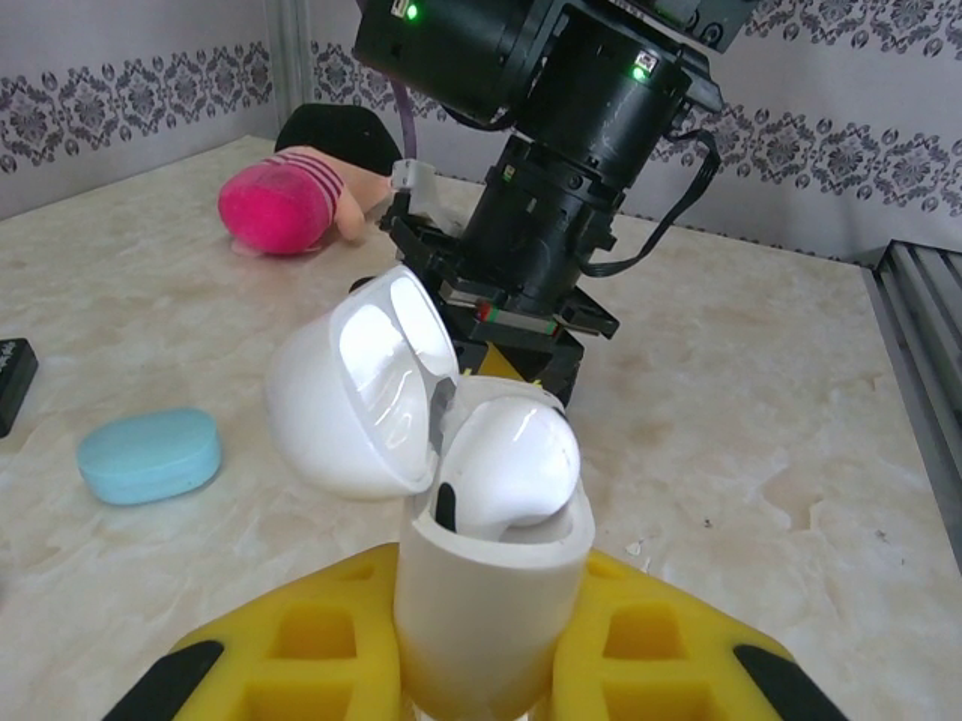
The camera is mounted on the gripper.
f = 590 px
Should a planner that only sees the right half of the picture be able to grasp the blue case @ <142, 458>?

No

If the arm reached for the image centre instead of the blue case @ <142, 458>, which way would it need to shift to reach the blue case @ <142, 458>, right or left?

Left

